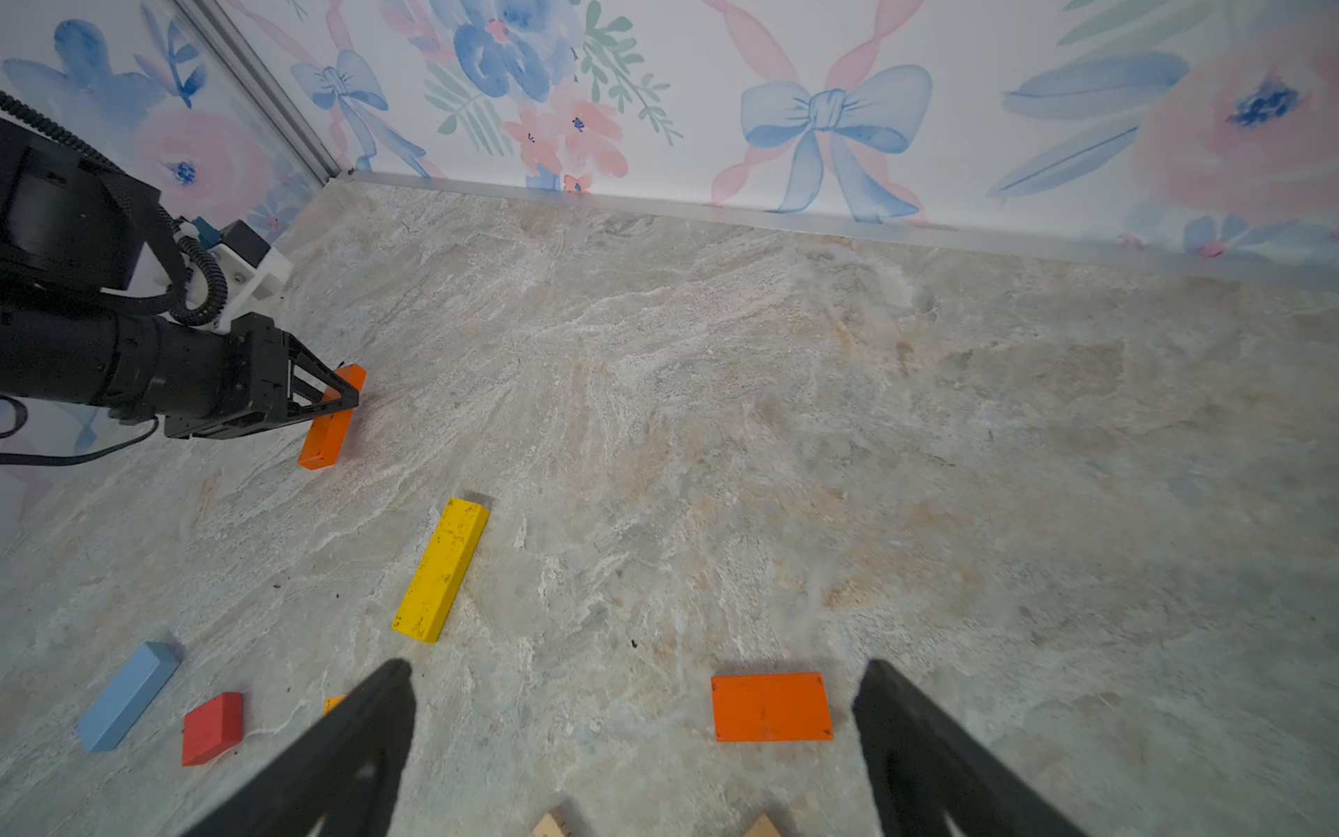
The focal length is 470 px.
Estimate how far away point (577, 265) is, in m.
0.47
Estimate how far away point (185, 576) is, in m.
0.39
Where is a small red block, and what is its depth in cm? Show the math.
Pixel: (216, 722)
Edges: (184, 729), (242, 729)
Apparent span = 242 - 184 = 58 px
True span ≈ 3.7 cm
Depth = focal length · true span / apparent span = 470 · 3.7 / 58 = 30.0 cm
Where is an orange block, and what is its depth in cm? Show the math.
Pixel: (769, 707)
Edges: (714, 711), (828, 706)
Apparent span = √((828 - 714)² + (711 - 706)²) = 114 px
True span ≈ 6.0 cm
Depth = focal length · true span / apparent span = 470 · 6.0 / 114 = 24.7 cm
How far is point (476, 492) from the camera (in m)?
0.37
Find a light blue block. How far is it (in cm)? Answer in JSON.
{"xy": [123, 702], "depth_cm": 33.3}
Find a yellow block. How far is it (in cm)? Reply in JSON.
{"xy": [448, 553], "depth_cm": 33.4}
